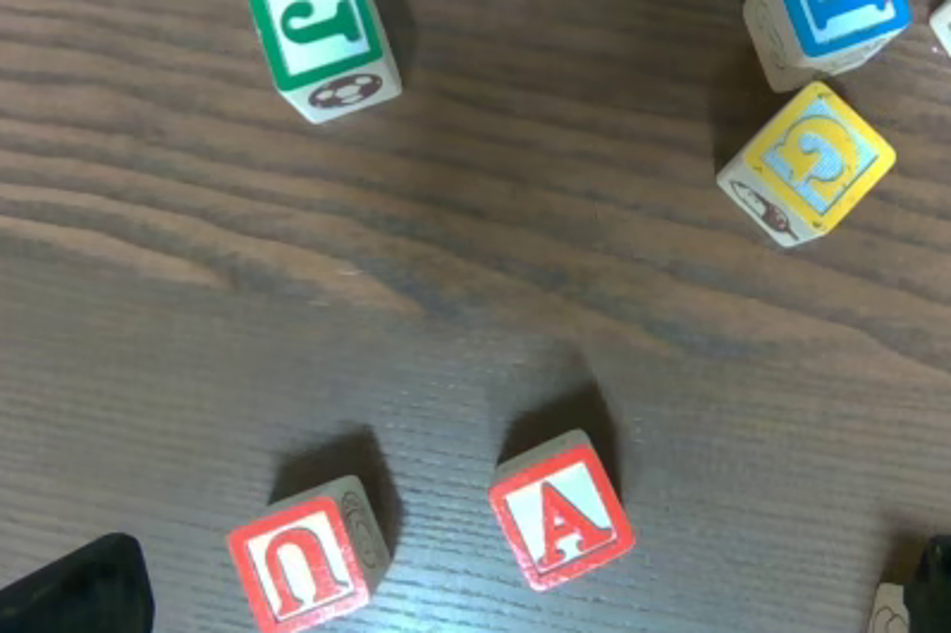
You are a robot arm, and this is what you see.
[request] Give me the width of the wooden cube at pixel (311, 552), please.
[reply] 3.7 cm, roughly.
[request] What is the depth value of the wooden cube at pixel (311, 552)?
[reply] 19.9 cm.
